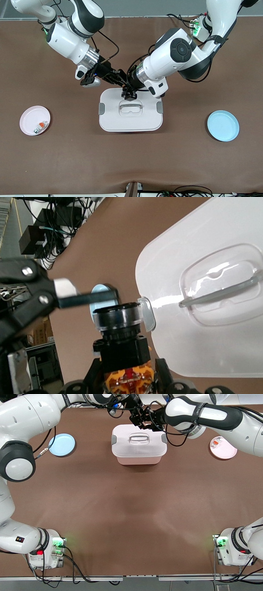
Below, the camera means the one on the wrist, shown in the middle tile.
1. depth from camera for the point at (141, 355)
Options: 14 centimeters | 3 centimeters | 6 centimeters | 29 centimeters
14 centimeters
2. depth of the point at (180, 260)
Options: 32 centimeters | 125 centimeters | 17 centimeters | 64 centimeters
32 centimeters
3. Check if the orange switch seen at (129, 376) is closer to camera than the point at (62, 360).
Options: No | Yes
Yes
